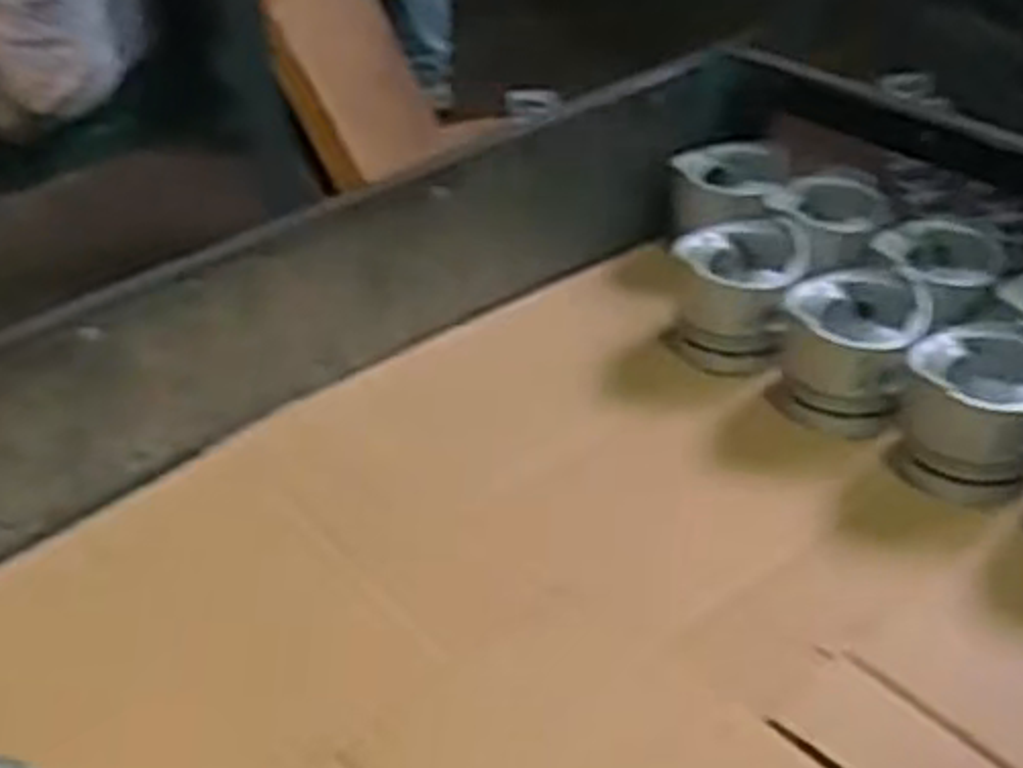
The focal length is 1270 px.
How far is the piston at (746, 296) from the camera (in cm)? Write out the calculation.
Endpoints: (737, 219), (737, 375)
True size: about 13.0 cm
Size in the image = 375 - 219 = 156 px
Distance = focal length * true size / size in the image = 1270 * 13.0 / 156 = 105.8 cm
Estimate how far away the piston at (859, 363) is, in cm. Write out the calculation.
Endpoints: (878, 269), (822, 430)
True size: about 13.2 cm
Size in the image = sqrt((878 - 822)^2 + (430 - 269)^2) = 170 px
Distance = focal length * true size / size in the image = 1270 * 13.2 / 170 = 98.6 cm
